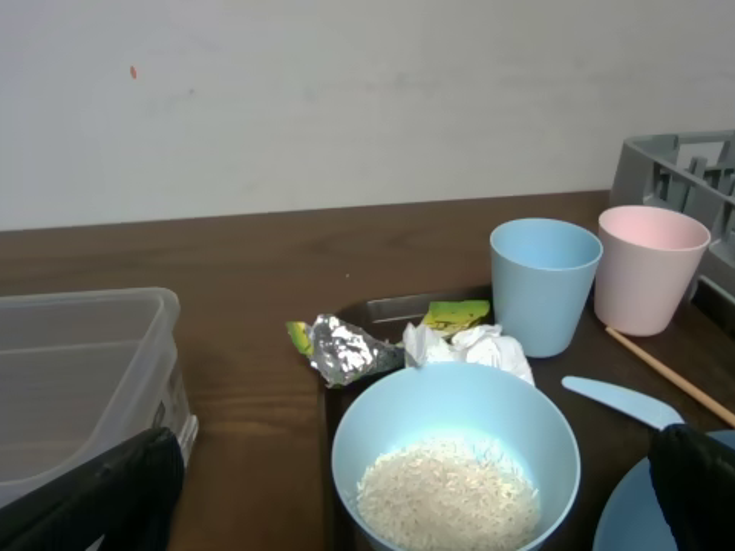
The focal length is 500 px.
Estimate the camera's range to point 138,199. It's 60.7 centimetres away.
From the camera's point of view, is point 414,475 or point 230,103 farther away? That's point 230,103.
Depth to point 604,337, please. Point 604,337 sits about 36.2 centimetres away.
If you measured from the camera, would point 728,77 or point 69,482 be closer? Point 69,482.
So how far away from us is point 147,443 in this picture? The depth is 8.8 centimetres.
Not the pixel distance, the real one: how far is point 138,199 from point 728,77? About 71.7 centimetres.
